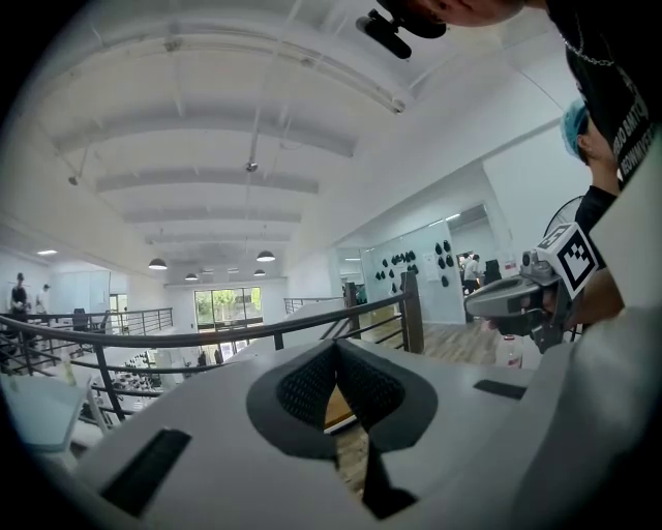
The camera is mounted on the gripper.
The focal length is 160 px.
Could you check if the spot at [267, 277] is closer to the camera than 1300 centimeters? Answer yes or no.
yes
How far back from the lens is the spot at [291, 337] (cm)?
About 225 centimeters from the camera.
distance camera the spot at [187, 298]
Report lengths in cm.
The camera is 507 centimeters from the spot at [187, 298].
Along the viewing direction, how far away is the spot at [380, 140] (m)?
That's 2.04 meters.
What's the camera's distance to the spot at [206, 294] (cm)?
526 centimeters.
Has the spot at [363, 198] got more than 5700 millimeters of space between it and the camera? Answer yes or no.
no
